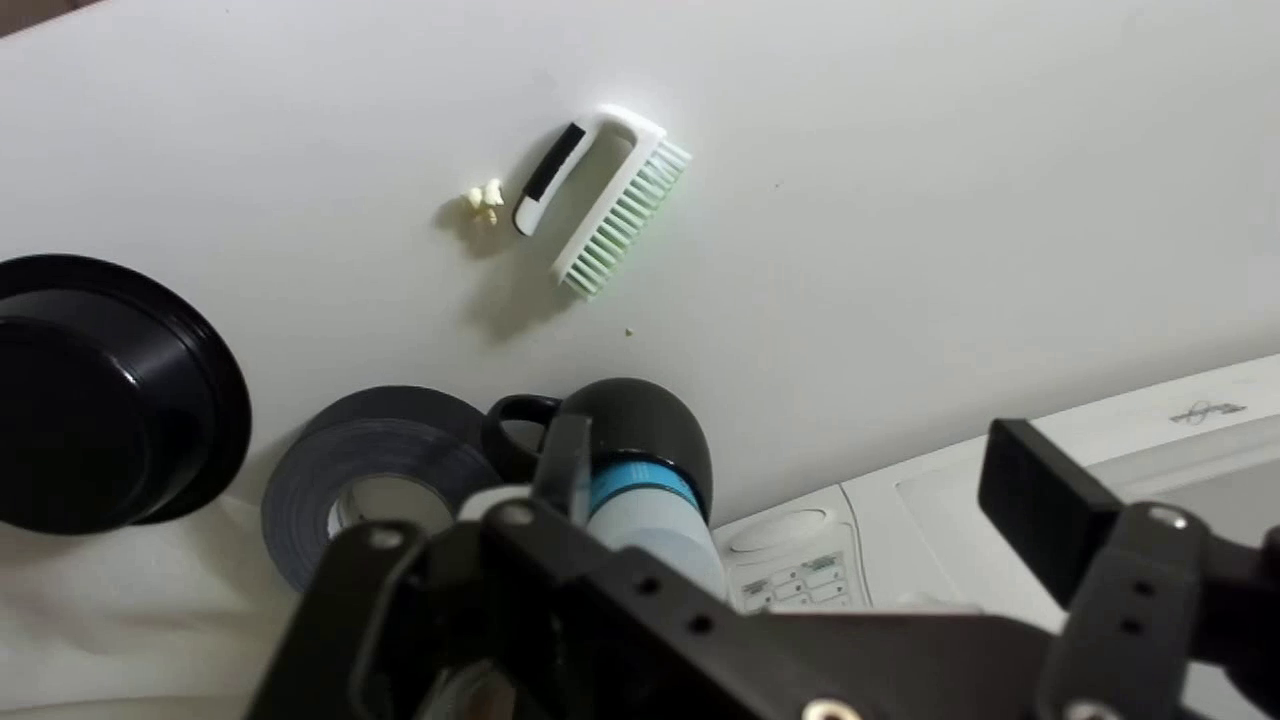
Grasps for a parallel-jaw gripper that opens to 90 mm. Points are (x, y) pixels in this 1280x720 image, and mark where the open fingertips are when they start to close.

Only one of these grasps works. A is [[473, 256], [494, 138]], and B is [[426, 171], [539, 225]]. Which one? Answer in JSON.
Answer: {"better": "A", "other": "blocked"}

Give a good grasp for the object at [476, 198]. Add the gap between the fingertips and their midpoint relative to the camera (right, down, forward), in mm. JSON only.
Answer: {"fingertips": [[474, 243], [501, 153]], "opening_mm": 55, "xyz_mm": [-90, -94, 423]}

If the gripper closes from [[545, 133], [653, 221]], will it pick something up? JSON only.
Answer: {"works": true}

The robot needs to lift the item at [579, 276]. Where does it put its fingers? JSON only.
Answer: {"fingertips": [[527, 146], [651, 234]]}

